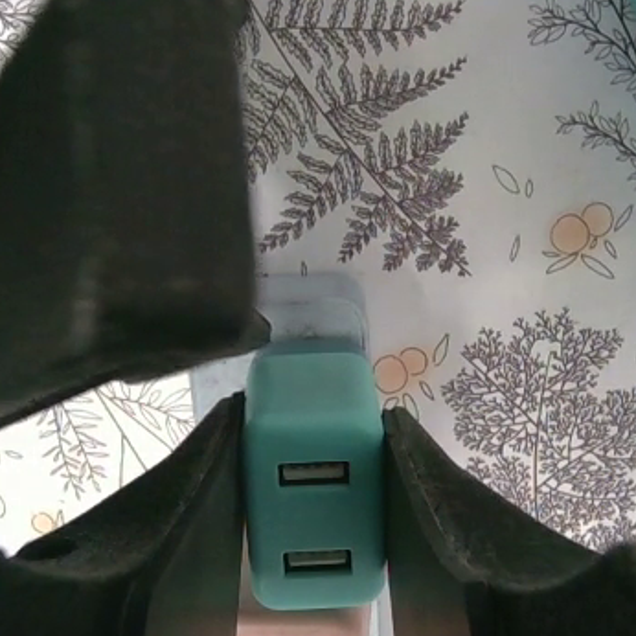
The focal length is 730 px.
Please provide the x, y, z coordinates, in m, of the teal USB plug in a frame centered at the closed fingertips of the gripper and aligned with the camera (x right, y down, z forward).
(-0.001, 0.011, -0.021)
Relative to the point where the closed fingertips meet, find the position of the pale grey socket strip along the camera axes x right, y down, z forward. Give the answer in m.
(0.000, -0.023, 0.022)
